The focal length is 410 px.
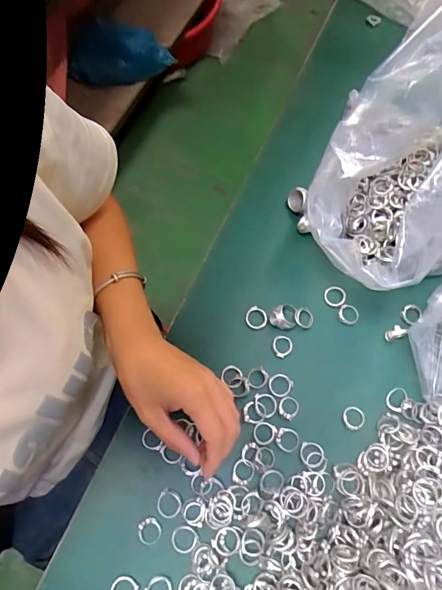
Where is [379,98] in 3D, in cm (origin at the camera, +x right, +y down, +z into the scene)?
(12.8, -15.8, 33.0)

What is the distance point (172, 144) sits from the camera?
1.346 metres

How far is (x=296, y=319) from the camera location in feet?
1.390

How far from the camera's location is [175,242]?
130.5cm

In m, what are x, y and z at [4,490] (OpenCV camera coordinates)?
(-0.150, 0.136, 0.284)

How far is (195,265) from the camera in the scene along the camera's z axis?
1329mm

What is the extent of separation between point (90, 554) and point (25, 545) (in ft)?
0.578

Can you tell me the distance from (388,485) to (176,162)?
117.4cm

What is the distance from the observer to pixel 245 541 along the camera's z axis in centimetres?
36.1

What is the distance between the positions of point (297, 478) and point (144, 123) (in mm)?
1271

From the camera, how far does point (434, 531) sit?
0.326 metres

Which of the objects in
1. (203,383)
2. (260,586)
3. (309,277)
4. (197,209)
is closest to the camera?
(203,383)

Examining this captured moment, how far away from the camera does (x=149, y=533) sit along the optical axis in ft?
1.201

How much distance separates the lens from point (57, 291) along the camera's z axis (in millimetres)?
279

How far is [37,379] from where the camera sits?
275 mm

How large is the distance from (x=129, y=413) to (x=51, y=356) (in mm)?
136

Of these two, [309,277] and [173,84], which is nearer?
[309,277]

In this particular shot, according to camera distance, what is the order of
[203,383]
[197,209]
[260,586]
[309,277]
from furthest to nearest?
[197,209] > [309,277] > [260,586] > [203,383]

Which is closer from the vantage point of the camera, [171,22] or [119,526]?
[119,526]

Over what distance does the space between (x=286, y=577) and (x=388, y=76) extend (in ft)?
1.379

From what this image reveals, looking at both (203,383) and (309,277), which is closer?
(203,383)

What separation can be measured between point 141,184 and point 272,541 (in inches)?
44.31

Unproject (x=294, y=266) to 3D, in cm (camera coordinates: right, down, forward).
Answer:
(8.2, -3.2, 45.1)
